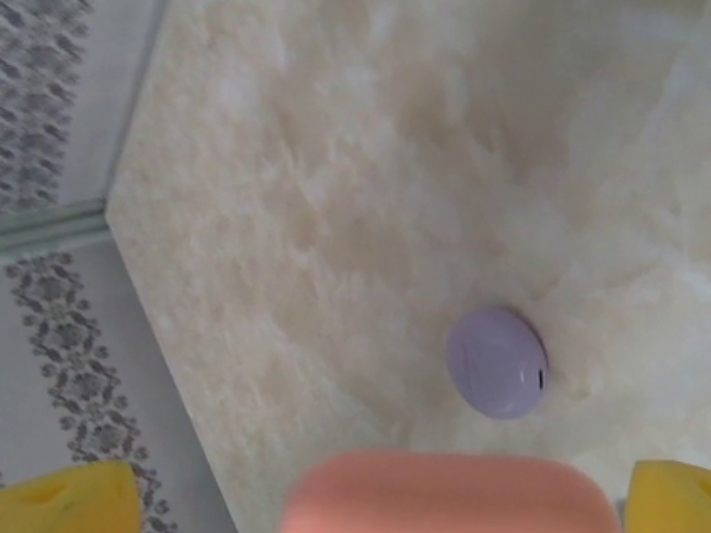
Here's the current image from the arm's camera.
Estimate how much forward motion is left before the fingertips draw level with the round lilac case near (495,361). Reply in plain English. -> The remaining forward travel before the fingers are even with the round lilac case near (495,361) is 15.6cm.
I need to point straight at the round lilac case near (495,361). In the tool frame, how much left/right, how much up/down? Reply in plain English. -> The alignment correction needed for the round lilac case near (495,361) in the tool frame is 4.9cm right and 9.0cm down.
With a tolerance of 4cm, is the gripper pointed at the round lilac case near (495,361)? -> Nope
